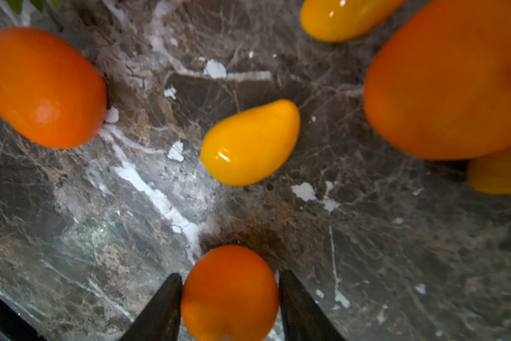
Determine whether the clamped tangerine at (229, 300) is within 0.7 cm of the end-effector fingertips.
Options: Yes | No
No
